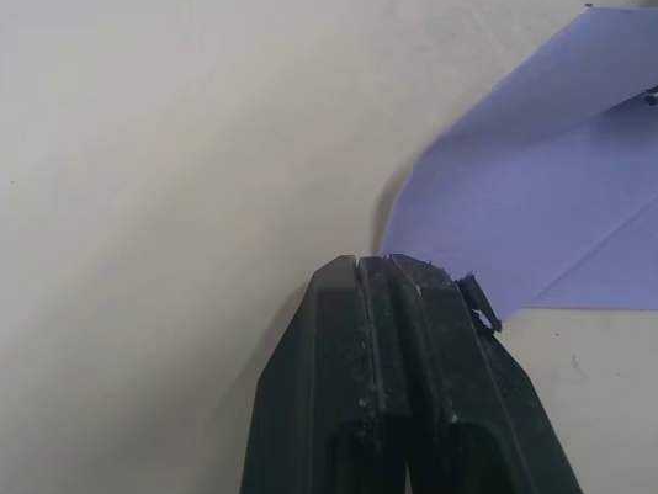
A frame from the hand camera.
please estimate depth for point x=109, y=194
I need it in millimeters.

About 105 mm.

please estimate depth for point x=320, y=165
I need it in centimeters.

Somewhere near 11.5 cm.

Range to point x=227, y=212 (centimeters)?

It's 10.5 cm away.

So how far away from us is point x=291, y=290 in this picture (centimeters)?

The depth is 10.0 cm.

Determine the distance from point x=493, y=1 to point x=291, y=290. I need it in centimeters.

Just about 12.7 cm.

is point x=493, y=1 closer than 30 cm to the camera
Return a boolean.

true

